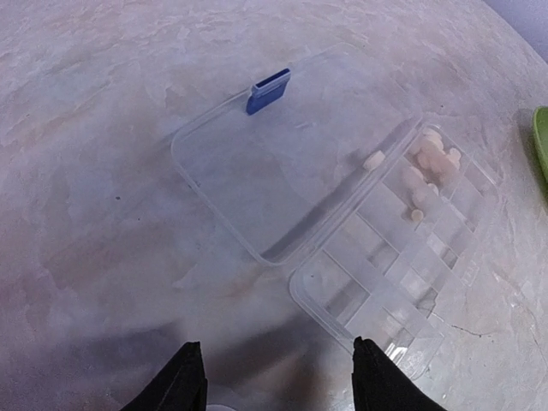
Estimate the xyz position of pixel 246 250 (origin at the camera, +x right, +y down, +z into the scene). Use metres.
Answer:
(-0.012, 0.018, 0.123)

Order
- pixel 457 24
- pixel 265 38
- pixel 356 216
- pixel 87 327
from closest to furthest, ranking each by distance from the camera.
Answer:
pixel 87 327
pixel 356 216
pixel 265 38
pixel 457 24

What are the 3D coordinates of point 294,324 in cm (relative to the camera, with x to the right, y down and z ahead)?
(0.8, 4.7, 11.3)

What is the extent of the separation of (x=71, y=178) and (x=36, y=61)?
0.379 feet

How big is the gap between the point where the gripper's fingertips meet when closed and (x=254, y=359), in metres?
0.017

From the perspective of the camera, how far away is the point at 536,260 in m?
0.146

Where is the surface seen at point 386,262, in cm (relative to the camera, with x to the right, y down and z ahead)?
(5.1, 2.6, 13.0)

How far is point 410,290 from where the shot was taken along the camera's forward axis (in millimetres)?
126

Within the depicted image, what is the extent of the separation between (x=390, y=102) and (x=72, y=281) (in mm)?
196

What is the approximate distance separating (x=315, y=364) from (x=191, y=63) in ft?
0.553

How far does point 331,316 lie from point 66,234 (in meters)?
0.120

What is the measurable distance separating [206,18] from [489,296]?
0.250 meters

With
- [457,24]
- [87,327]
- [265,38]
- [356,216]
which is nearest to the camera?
[87,327]

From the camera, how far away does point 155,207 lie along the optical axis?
12.3 cm

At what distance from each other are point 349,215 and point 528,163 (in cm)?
17.9

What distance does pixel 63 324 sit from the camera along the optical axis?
97mm

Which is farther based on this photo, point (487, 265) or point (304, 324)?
point (487, 265)

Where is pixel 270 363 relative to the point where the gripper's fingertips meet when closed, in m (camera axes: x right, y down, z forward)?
(-0.003, 0.010, 0.012)

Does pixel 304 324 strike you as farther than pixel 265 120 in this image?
No

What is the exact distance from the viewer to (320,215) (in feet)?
0.440

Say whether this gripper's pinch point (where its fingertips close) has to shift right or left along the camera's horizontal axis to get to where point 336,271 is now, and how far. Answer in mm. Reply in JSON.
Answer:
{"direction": "right", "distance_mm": 25}

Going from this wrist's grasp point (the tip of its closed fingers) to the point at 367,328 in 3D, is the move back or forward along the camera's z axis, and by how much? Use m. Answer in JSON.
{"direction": "forward", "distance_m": 0.023}

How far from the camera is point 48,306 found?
98 millimetres

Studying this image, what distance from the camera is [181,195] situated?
0.128 meters

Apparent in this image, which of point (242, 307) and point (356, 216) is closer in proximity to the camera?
point (242, 307)

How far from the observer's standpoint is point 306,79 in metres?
0.168

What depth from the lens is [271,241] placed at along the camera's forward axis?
12.6 cm
